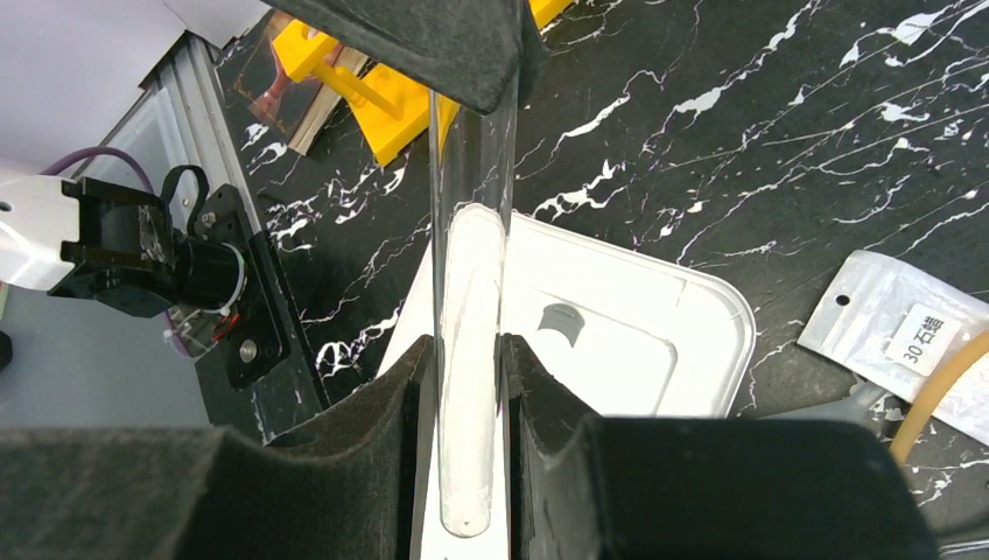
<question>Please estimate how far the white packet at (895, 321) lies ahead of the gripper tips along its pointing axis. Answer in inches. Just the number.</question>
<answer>2.2</answer>
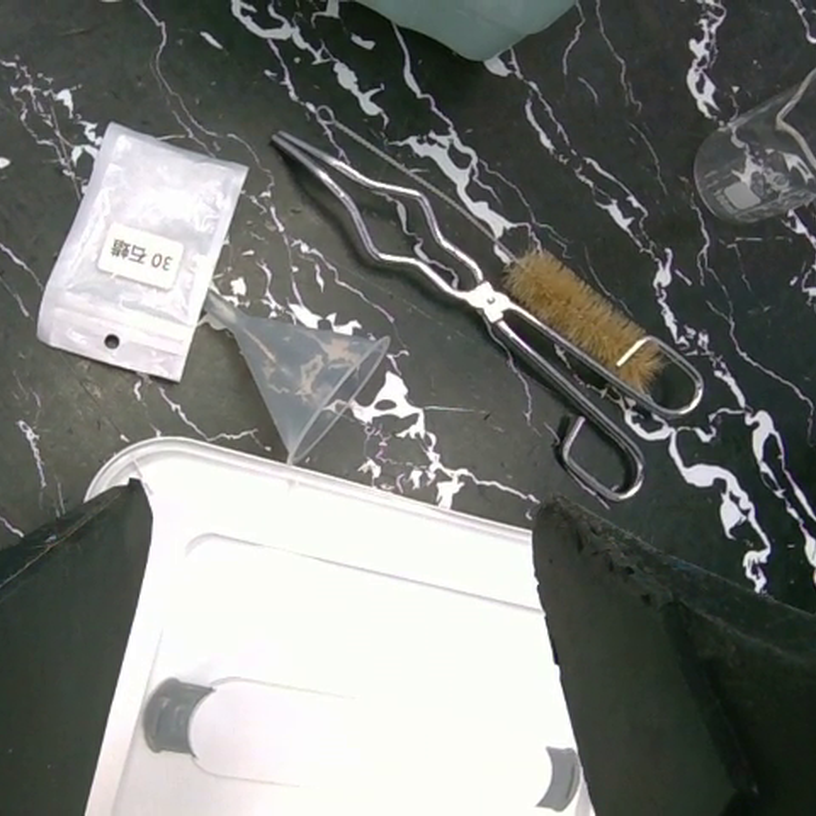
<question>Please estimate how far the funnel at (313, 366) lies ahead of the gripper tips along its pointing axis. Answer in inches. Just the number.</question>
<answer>5.1</answer>
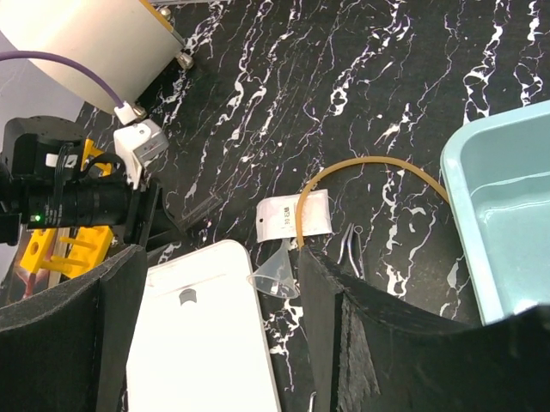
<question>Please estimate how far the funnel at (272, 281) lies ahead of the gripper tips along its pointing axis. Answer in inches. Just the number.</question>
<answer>5.8</answer>
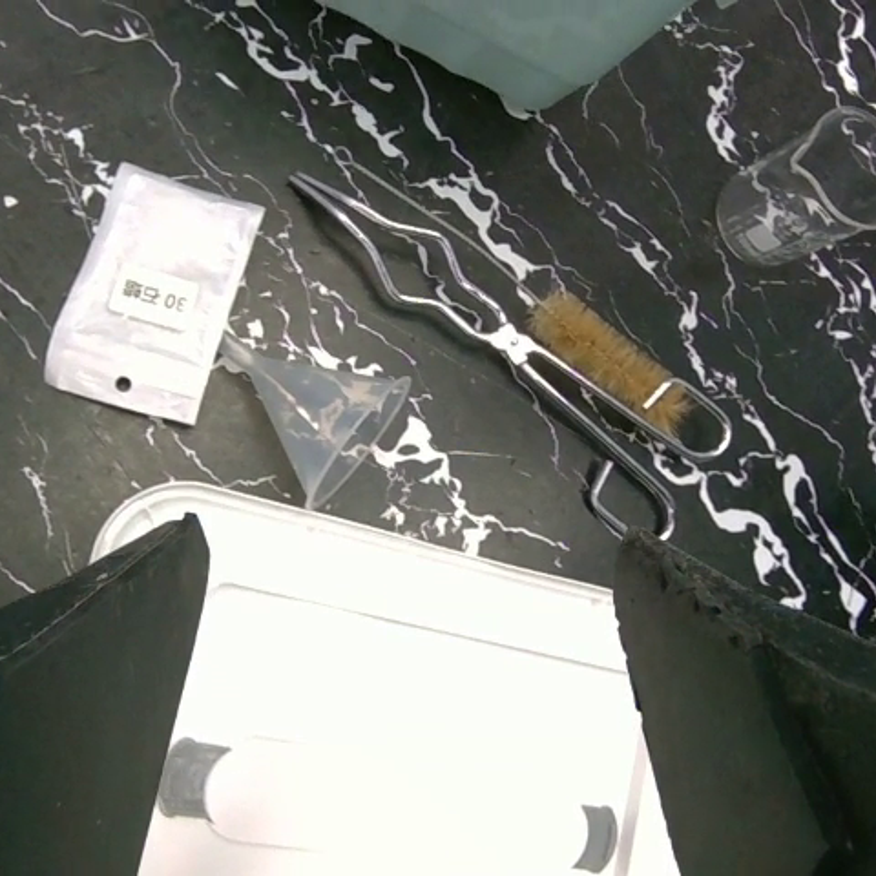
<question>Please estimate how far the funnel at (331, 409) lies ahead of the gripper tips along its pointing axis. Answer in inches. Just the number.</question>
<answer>5.6</answer>
